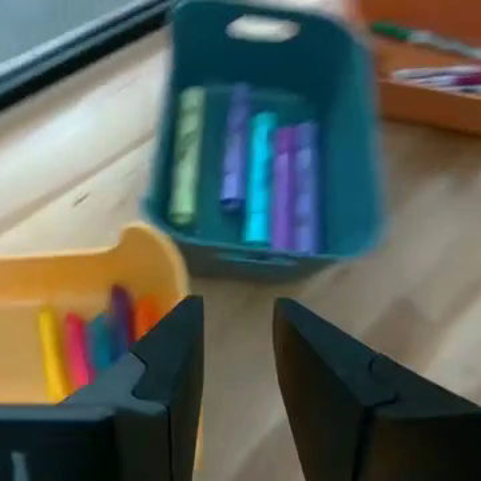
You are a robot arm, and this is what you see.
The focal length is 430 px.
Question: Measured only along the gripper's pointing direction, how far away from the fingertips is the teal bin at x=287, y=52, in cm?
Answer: I'd say 28.5 cm.

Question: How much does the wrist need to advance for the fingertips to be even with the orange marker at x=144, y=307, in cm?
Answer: 15.6 cm from the fingertips.

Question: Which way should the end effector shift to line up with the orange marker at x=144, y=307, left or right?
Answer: Left, no doubt.

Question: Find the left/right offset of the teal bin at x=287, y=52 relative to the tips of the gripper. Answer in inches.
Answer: About 2.2 in to the right, I think.

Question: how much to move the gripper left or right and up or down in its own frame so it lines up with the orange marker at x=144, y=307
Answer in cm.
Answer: It's 5.0 cm to the left and 8.1 cm down.

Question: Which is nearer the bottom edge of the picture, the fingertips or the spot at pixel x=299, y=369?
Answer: The spot at pixel x=299, y=369 is nearer the bottom of the picture than the fingertips.

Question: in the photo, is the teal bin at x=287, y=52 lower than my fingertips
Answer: No.

